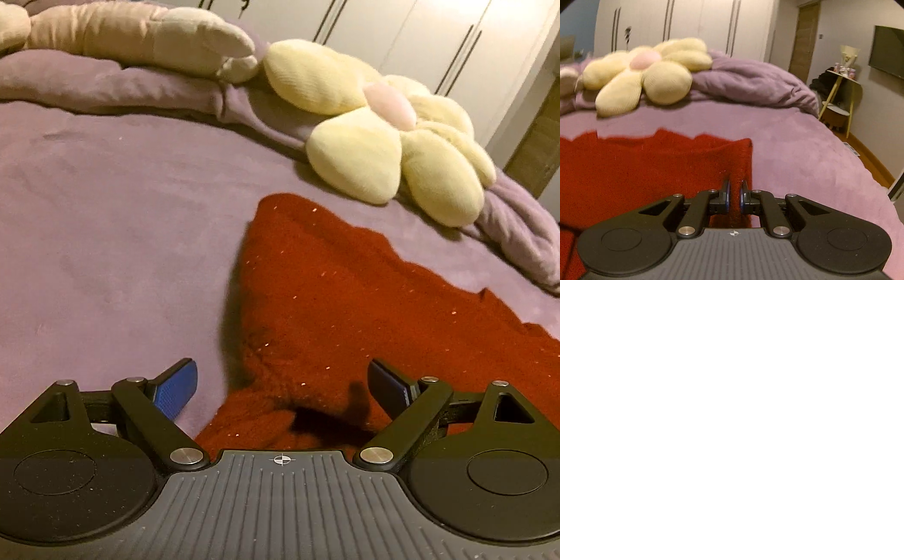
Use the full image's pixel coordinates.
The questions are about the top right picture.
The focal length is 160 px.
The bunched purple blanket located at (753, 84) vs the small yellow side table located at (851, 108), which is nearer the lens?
That would be the bunched purple blanket.
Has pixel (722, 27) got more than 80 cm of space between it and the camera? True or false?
true
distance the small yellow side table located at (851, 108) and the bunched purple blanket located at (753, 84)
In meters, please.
They're about 1.526 m apart.
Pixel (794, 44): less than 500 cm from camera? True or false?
true
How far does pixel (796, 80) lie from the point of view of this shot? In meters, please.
It's 0.528 m away.
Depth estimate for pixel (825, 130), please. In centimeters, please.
42.1 cm or so.
